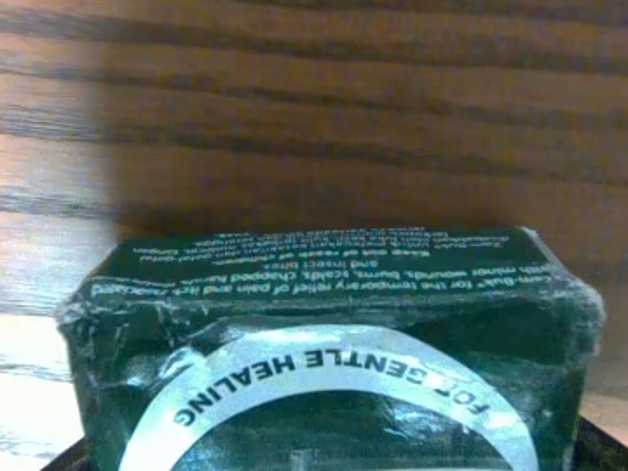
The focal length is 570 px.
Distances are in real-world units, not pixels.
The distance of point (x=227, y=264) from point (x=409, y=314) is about 2.5 centimeters.
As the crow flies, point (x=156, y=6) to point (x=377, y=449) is 6.4 centimeters.
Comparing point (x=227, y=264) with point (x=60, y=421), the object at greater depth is point (x=60, y=421).
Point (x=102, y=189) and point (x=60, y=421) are 4.3 centimeters apart.
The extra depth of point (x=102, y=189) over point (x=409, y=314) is 2.2 centimeters.
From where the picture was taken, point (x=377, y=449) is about 6.5 centimeters away.
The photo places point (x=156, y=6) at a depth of 7.7 centimeters.
